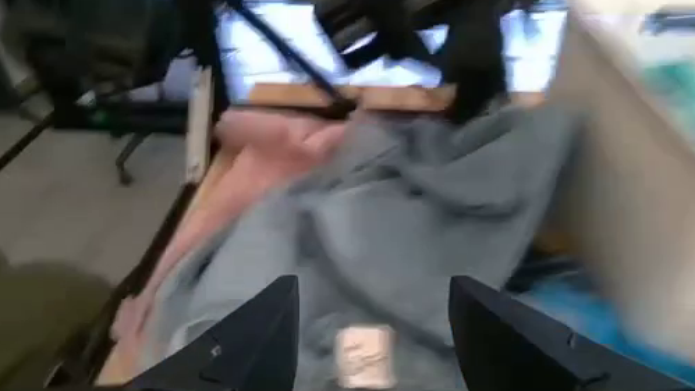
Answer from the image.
how far away is the surface at [524, 220] from the camera in this shot
35.6 cm
how far away is the surface at [9, 137] from the camera in this shot
230.4 cm
how far away is the surface at [499, 366] from the camera in this shot
8.0 cm
how far away is the surface at [291, 121] from the camera in this shot
59.9 cm
how far away is the surface at [690, 309] from the camera in this shot
32.4 cm
how far away is the surface at [31, 237] from the camera in this shot
171.8 cm
How far away does the surface at [380, 199] sit from the point where this was shot?
44.2 cm
